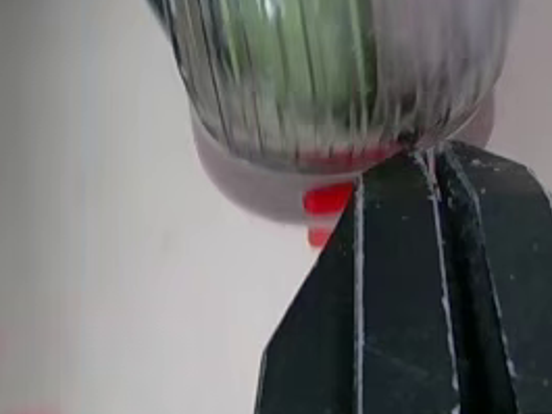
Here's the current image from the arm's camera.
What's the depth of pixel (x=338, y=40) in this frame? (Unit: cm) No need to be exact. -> 10 cm.
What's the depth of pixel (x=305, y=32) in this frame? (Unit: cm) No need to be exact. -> 10 cm.
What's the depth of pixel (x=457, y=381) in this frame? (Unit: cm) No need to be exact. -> 6 cm.
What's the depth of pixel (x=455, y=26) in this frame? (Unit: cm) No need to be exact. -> 10 cm.
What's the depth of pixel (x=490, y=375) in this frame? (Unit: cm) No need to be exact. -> 6 cm.
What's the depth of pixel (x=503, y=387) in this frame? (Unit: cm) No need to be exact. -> 6 cm.
